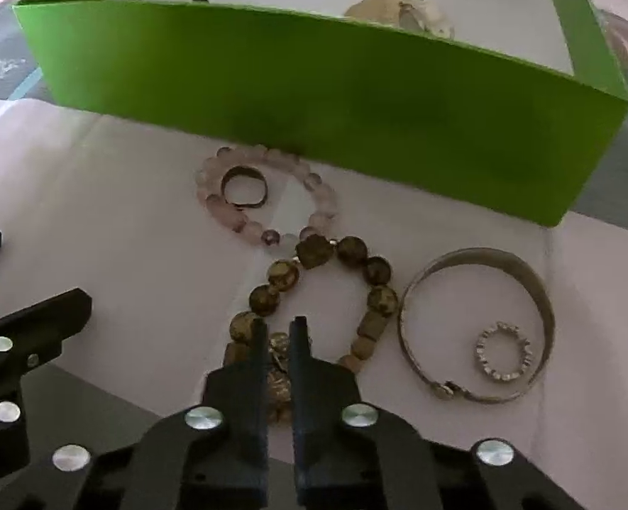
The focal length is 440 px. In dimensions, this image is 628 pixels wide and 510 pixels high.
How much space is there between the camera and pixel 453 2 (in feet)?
0.883

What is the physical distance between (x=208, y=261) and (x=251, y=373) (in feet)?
0.251

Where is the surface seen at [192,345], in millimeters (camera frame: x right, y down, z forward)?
(-42, 32, 148)

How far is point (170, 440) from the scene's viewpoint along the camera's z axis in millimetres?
73

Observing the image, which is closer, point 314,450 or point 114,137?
point 314,450

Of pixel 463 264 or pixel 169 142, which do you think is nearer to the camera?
pixel 463 264

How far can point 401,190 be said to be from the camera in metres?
0.183

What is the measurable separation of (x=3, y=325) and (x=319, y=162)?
0.469 feet

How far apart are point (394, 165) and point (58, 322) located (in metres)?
0.143

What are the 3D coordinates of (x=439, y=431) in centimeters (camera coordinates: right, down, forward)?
(4.2, 5.9, 13.3)

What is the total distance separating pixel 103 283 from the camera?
16.0 cm

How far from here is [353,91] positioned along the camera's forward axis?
0.490 feet

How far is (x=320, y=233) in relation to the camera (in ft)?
0.556

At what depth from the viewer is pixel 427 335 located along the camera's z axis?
0.151 m

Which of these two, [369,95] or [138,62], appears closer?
[369,95]

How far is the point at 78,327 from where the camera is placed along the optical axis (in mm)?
143

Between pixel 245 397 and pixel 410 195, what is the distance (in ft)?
0.395
